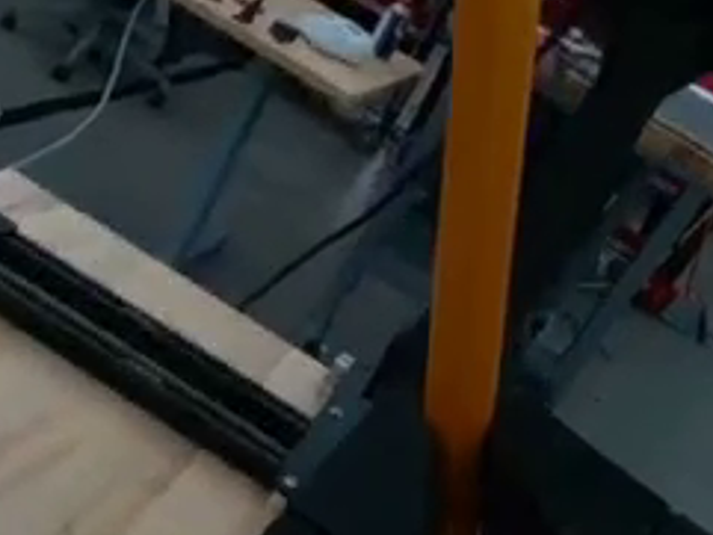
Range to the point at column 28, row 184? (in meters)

0.76

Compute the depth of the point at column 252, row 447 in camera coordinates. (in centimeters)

61

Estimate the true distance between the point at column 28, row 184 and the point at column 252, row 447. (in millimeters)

306

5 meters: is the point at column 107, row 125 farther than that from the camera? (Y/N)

N

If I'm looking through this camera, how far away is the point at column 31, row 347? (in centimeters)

60

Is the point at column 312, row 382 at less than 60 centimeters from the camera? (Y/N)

N

